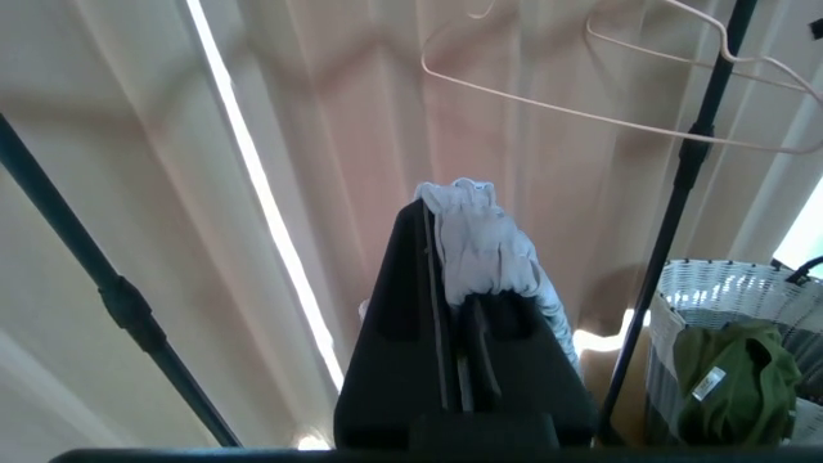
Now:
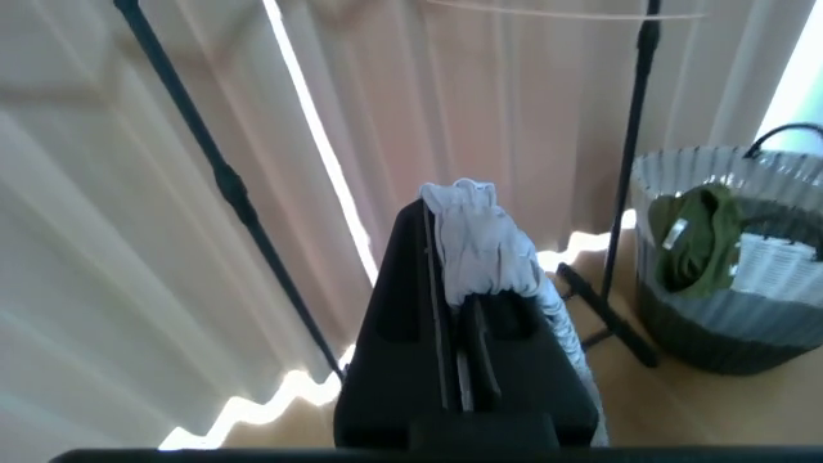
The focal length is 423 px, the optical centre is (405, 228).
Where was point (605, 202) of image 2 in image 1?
[614, 299]
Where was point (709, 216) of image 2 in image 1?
[755, 370]
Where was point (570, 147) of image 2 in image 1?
[581, 241]
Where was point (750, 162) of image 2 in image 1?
[793, 287]
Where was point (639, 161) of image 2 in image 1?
[662, 270]
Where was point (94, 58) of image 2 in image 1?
out of view
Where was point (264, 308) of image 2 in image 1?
hidden
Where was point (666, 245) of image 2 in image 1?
[696, 394]
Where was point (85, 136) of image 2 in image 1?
out of view
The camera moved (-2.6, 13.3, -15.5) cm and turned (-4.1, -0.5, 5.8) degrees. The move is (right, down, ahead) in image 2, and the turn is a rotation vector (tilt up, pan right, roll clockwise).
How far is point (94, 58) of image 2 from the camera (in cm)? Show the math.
In image 1: out of view, so can't triangulate
Depth by eye ≈ 59.4 cm
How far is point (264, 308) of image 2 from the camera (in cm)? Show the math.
In image 1: hidden, so can't triangulate
Depth by eye ≈ 102.7 cm
